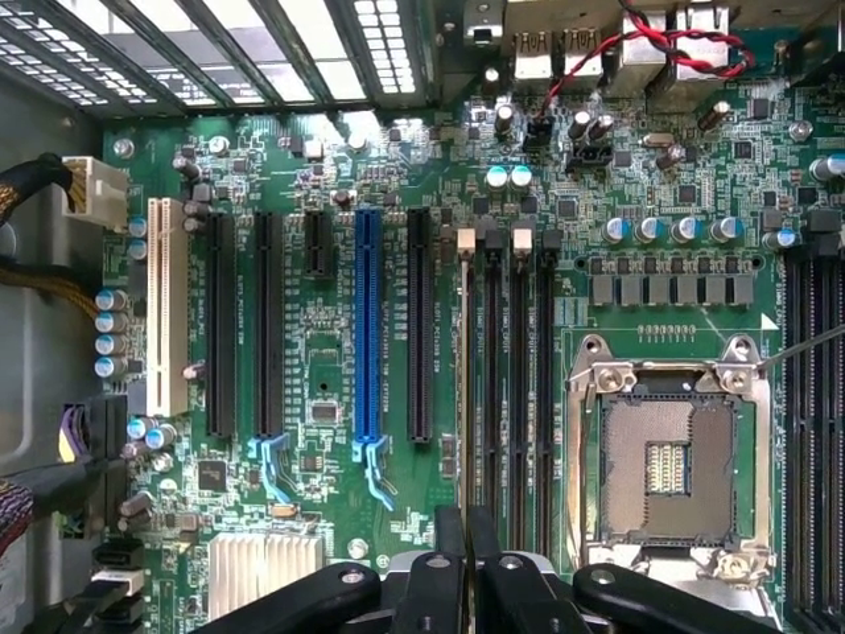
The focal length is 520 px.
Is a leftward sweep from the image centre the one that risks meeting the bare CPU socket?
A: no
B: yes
A
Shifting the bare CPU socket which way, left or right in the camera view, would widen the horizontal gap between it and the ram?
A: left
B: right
B
